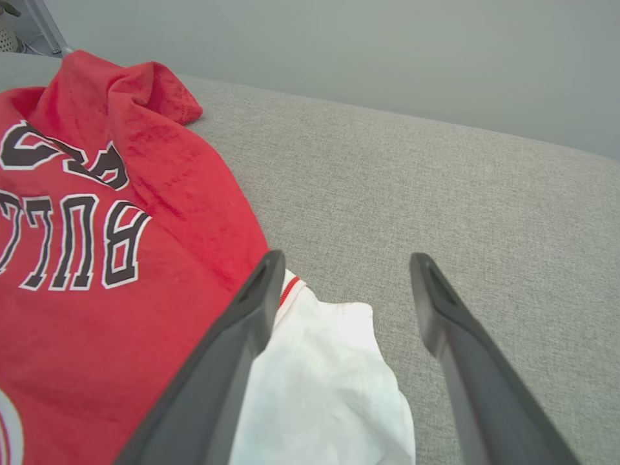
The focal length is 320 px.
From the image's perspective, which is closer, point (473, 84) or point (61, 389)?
point (61, 389)

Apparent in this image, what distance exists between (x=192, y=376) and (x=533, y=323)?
211mm

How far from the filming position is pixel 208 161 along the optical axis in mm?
244

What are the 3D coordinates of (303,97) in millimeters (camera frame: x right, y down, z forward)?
(-8, -161, 378)

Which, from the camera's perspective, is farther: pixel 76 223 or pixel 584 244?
pixel 584 244

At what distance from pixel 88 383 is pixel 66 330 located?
0.035 meters

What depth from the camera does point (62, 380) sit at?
172mm

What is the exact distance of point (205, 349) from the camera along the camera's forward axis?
6.9cm

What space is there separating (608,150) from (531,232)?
0.407 m

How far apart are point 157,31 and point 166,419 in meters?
0.744

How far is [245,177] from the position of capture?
0.880ft

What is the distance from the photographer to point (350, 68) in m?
0.528

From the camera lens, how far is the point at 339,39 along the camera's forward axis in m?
0.500

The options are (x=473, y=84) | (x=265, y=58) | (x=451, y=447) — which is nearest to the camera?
(x=451, y=447)

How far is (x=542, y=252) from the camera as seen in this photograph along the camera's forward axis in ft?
0.736

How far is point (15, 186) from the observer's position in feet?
0.714

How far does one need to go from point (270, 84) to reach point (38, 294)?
20.48 inches

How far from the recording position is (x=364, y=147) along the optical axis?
302 millimetres

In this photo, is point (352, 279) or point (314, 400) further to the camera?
point (352, 279)

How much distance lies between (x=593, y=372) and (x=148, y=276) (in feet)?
0.895

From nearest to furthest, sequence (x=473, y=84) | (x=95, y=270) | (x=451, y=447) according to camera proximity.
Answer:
(x=451, y=447) < (x=95, y=270) < (x=473, y=84)

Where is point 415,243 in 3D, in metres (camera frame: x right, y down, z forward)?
(0.078, 0.008, 0.227)

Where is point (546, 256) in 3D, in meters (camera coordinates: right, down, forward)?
(0.177, 0.018, 0.222)
